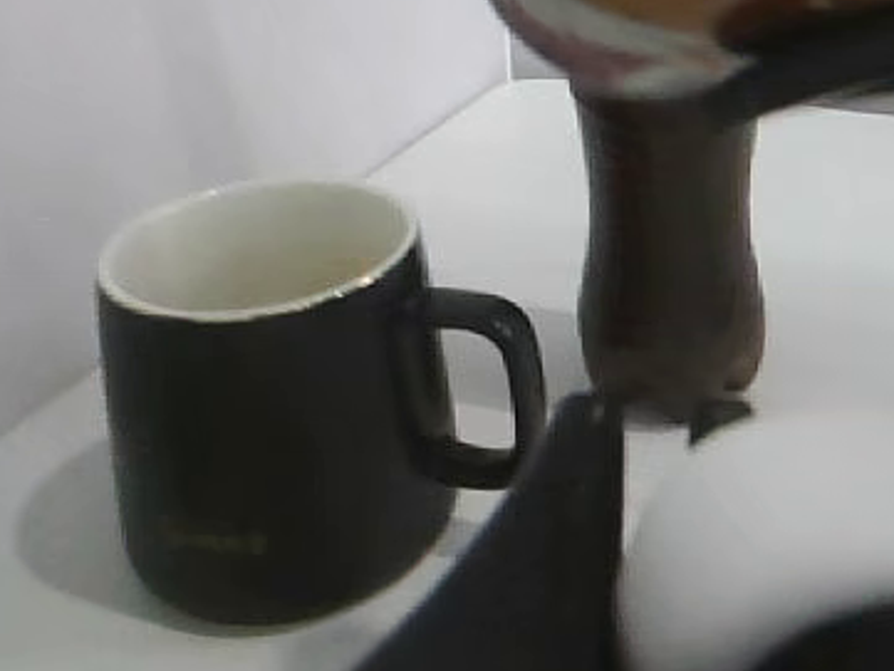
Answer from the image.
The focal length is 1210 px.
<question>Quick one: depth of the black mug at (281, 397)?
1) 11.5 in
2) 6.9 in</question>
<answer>1)</answer>
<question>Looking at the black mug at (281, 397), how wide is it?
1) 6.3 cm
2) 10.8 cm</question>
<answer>2)</answer>
